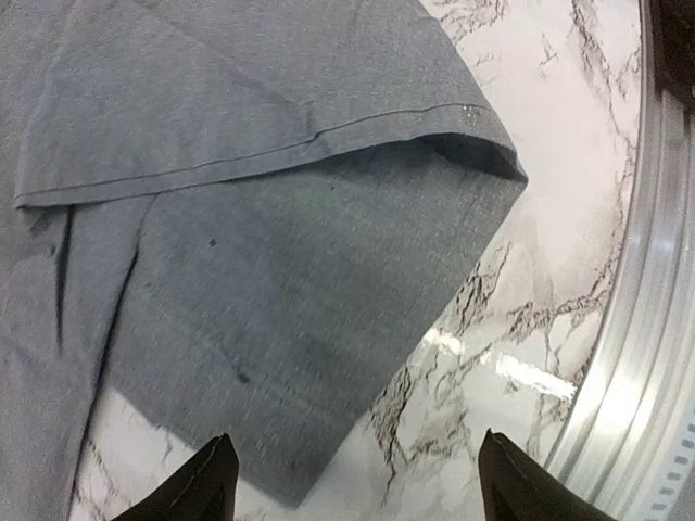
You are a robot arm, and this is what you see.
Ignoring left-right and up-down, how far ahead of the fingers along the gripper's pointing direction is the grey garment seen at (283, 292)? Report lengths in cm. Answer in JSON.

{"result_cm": 6.3}

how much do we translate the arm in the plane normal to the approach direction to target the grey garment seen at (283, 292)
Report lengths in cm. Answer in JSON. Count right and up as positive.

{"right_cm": -2.9, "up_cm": 1.9}

